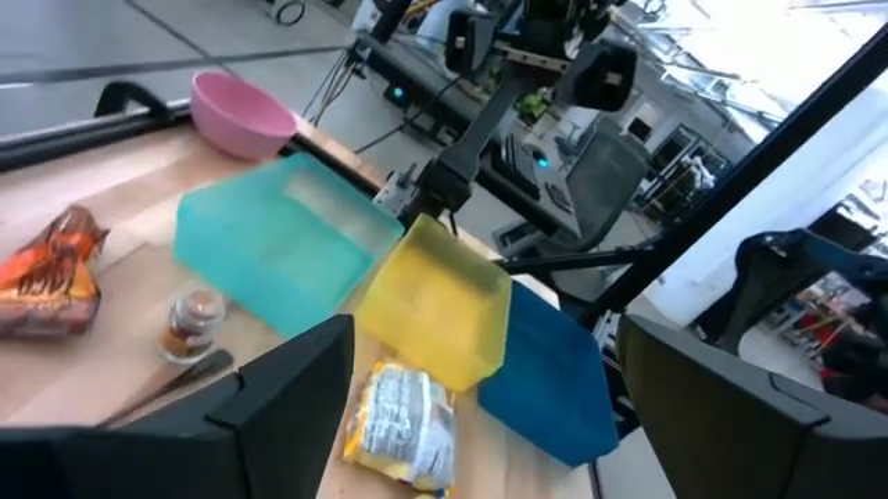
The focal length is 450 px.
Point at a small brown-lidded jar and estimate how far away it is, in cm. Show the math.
Location: (199, 309)
Edge pixels: (175, 363), (208, 289)
Apparent size = √((208 − 175)² + (363 − 289)²) = 81 px
Actual size ≈ 7.1 cm
Distance = focal length × actual size / apparent size = 450 × 7.1 / 81 = 39.4 cm
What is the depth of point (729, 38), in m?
4.61
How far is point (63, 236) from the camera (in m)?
0.36
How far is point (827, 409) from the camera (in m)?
0.06
